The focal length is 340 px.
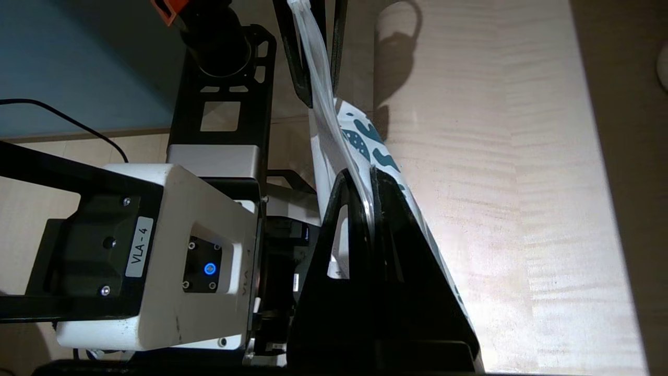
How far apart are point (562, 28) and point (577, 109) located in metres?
0.095

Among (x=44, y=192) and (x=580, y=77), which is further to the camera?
(x=44, y=192)

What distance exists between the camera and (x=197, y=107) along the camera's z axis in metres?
0.536

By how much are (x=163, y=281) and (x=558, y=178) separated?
0.341 m

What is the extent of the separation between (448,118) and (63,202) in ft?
4.968

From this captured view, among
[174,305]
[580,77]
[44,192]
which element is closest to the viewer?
[174,305]

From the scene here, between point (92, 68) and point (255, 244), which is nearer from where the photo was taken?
point (255, 244)

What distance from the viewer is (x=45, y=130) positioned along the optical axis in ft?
4.228

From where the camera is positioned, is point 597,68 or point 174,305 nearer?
point 174,305

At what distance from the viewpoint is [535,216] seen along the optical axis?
11.61 inches

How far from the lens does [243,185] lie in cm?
48.4

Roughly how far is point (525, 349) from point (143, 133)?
143.2 cm

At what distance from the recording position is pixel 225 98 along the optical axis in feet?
1.770

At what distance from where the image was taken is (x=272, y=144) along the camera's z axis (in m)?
1.215

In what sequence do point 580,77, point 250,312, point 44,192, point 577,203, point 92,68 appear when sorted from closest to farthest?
1. point 577,203
2. point 580,77
3. point 250,312
4. point 92,68
5. point 44,192

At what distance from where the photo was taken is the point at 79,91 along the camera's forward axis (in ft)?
3.397

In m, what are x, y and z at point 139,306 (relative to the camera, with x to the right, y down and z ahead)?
(-0.129, 0.078, 0.218)

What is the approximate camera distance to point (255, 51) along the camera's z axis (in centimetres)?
55.4

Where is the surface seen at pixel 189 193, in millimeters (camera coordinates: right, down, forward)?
(-123, 5, 283)

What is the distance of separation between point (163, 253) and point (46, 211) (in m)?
1.451

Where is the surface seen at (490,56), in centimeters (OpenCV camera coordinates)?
(16.2, -13.7, 35.0)

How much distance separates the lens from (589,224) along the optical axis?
0.945ft

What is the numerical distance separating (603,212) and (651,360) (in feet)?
0.379
